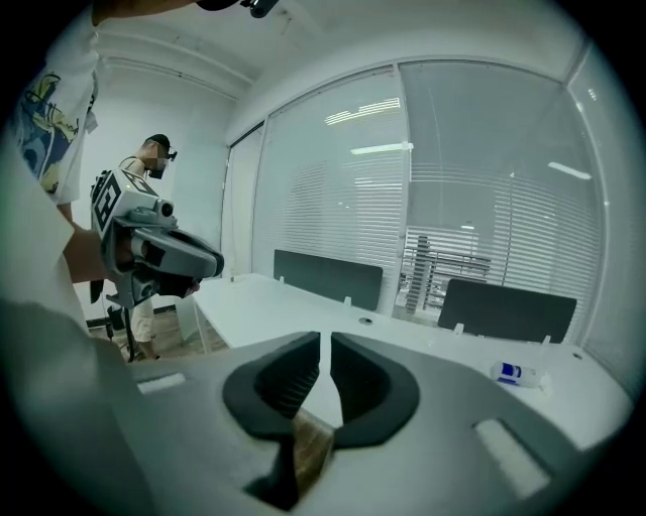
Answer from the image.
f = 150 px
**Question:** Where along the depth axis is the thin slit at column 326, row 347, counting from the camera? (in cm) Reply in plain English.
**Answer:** The distance from the camera to the thin slit at column 326, row 347 is 47.4 cm.

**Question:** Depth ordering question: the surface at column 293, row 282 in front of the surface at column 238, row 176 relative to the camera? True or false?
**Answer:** True.

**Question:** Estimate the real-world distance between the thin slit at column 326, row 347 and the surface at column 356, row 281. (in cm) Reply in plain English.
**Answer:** Going straight from the thin slit at column 326, row 347 to the surface at column 356, row 281 covers 38.3 cm.

